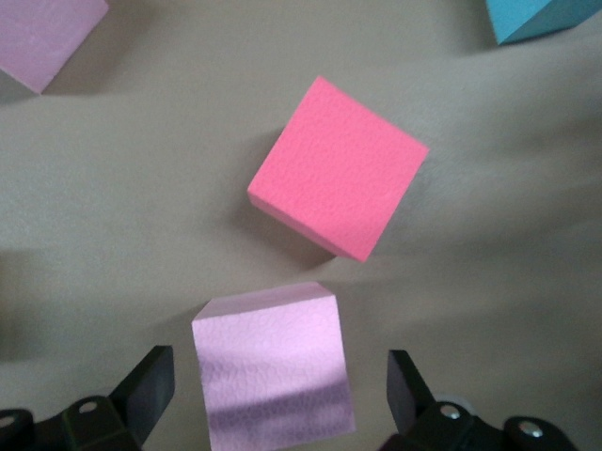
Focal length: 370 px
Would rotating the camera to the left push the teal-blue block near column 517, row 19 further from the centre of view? Yes
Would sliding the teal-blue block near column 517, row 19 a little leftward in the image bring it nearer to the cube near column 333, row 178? Yes
